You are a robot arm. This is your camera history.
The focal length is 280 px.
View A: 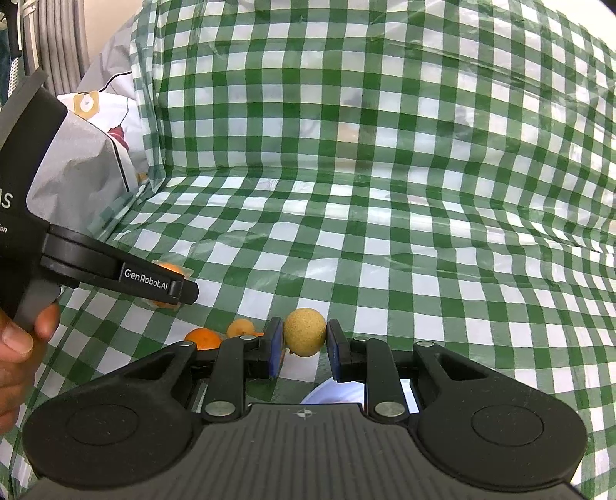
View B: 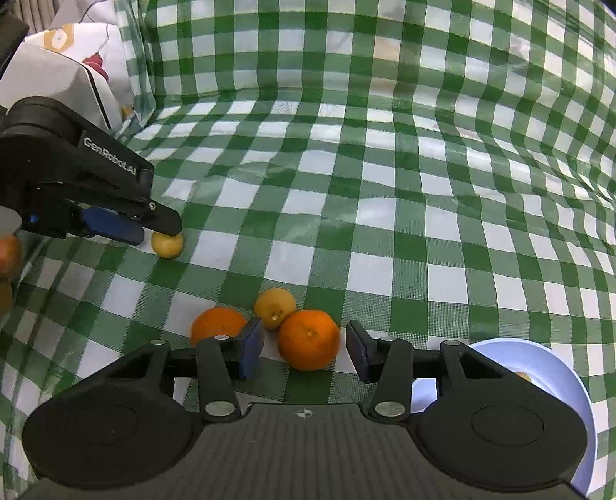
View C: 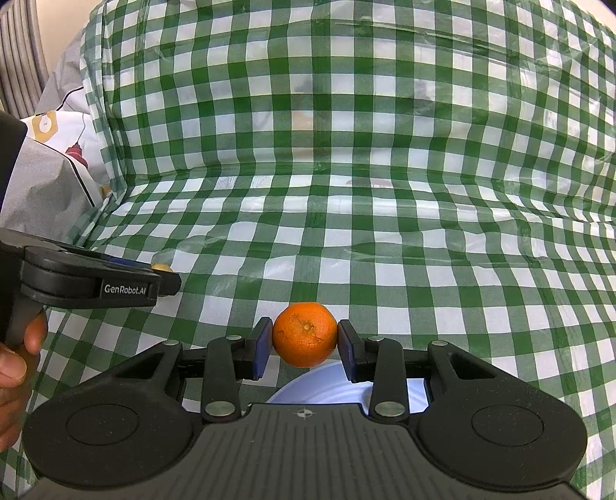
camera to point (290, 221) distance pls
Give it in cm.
Point (290, 221) sits about 37.4 centimetres away.
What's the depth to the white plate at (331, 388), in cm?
Close to 21.7 centimetres.
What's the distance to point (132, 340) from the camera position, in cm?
I'd say 25.9 centimetres.
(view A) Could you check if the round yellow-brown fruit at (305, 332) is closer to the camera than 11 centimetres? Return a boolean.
false
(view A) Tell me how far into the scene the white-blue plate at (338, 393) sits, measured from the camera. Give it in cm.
The camera is 19.0 centimetres from the white-blue plate at (338, 393).
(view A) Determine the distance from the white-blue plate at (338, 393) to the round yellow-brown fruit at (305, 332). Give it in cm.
Just about 8.8 centimetres.
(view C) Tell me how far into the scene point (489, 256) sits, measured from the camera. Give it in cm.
I'd say 31.3 centimetres.
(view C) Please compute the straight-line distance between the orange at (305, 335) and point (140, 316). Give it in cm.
Around 23.9 centimetres.
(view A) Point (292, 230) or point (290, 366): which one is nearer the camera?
Looks like point (290, 366).
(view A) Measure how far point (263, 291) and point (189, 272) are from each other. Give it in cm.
About 9.2 centimetres.
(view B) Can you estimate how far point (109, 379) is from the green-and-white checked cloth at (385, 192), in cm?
Close to 24.7 centimetres.
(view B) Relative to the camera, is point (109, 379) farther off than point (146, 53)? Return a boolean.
false
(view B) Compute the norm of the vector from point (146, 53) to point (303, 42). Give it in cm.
Close to 21.8 centimetres.
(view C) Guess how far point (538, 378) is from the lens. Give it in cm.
Its depth is about 20.5 centimetres.
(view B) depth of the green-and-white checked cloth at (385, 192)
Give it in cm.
Its depth is about 25.1 centimetres.
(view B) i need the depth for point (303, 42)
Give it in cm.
Approximately 29.1 centimetres.
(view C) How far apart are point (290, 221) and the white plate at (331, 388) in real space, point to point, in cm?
My estimate is 22.4 centimetres.
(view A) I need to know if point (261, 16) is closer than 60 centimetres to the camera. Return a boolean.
true
